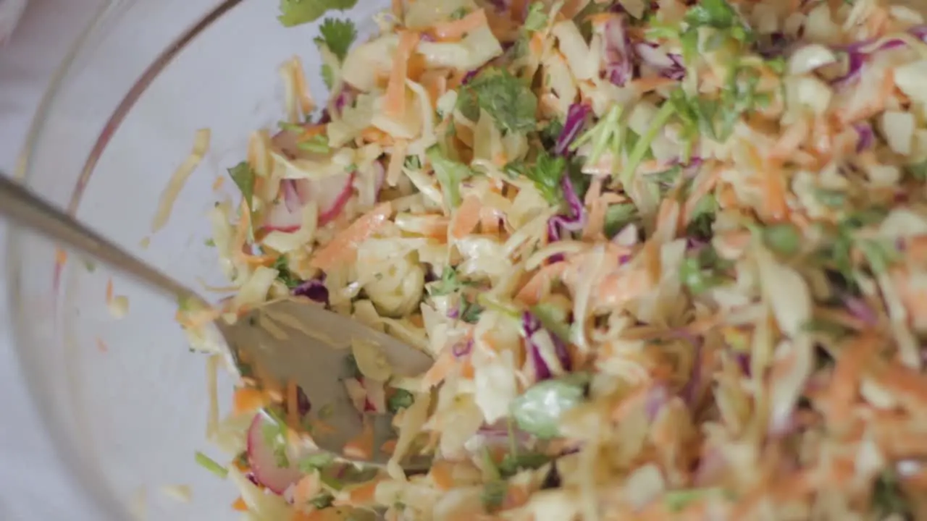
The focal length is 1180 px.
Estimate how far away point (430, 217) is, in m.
0.358
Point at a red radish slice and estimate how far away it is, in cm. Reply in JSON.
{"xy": [268, 459], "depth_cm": 35.1}
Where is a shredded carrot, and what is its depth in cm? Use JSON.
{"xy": [400, 75], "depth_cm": 36.0}
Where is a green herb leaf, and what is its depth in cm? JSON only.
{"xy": [500, 100], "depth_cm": 34.8}
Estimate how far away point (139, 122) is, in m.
0.382
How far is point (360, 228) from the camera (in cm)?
36.6
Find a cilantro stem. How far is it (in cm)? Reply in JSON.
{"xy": [646, 141], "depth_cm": 32.9}
